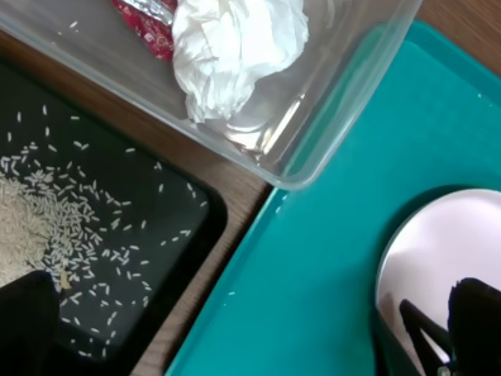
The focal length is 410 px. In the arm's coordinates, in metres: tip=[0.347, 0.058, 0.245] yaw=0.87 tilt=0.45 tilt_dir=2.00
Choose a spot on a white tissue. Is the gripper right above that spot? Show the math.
White tissue: pixel (242, 20)
Going straight down, the gripper lands at: (192, 175)
Error right in the picture ≈ 0.033 m
Error up in the picture ≈ 0.116 m
Picture right, in the arm's axes = (cos(yaw), sin(yaw)) = (cos(0.87), sin(0.87)) = (0.645, 0.764)
Picture up, in the arm's axes = (-sin(yaw), cos(yaw)) = (-0.764, 0.645)
Move = error right × picture right + error up × picture up = 0.033 × (0.645, 0.764) + 0.116 × (-0.764, 0.645) = (-0.067, 0.100) m
Target = tip + move = (0.347, 0.058) + (-0.067, 0.100) = (0.280, 0.158) m
Length of the move = √((-0.067)² + 0.100²) = 0.120 m
Lined up (within 0.02 m)? 0.120 ≥ 0.02, so no
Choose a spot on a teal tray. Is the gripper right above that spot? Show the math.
Teal tray: pixel (449, 134)
Going straight down, the gripper lands at: (192, 175)
Error right in the picture ≈ 0.239 m
Error up in the picture ≈ 0.035 m
Picture right, in the arm's axes = (cos(yaw), sin(yaw)) = (cos(0.87), sin(0.87)) = (0.645, 0.764)
Picture up, in the arm's axes = (-sin(yaw), cos(yaw)) = (-0.764, 0.645)
Move = error right × picture right + error up × picture up = 0.239 × (0.645, 0.764) + 0.035 × (-0.764, 0.645) = (0.127, 0.205) m
Target = tip + move = (0.347, 0.058) + (0.127, 0.205) = (0.474, 0.263) m
Length of the move = √(0.127² + 0.205²) = 0.241 m
Lined up (within 0.02 m)? 0.241 ≥ 0.02, so no
